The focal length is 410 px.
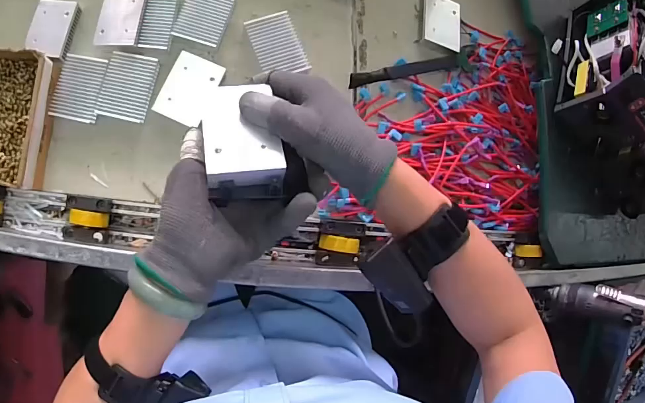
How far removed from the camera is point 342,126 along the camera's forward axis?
0.308 meters

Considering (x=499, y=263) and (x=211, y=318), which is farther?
(x=211, y=318)

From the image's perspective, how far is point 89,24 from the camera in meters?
0.441

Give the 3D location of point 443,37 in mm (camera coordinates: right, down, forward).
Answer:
(188, -228, 539)

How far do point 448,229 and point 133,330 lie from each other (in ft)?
0.852

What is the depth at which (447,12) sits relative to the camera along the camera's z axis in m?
0.547

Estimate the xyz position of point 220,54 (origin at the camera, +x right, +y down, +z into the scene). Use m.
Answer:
(-0.127, -0.191, 0.490)

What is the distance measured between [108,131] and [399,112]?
38.5 cm

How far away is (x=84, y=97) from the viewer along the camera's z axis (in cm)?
42.7

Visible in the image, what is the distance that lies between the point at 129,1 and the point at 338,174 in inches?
14.25

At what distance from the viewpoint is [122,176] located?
17.80 inches

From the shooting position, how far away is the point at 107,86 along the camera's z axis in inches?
17.04

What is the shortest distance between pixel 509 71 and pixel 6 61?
0.745 m

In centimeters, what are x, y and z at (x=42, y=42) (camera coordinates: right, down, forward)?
(-35.6, -21.1, 40.6)

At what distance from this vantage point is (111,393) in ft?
0.888

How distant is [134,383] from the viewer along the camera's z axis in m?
0.277

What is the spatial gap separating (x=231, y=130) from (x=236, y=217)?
0.071 m

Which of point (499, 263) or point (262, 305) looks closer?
point (499, 263)

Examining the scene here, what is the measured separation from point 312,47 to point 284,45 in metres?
0.040

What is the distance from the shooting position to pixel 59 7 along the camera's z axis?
0.411 m
